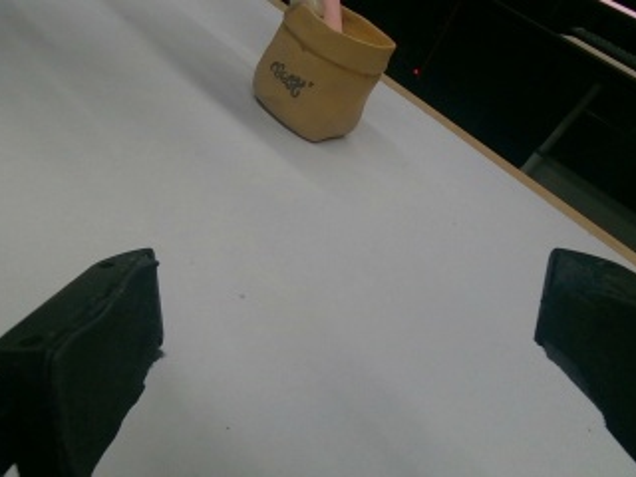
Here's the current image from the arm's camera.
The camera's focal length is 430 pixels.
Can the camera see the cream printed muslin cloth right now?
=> Nope
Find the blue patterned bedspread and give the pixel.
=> The camera can't see the blue patterned bedspread from here.
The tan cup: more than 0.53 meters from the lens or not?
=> Nope
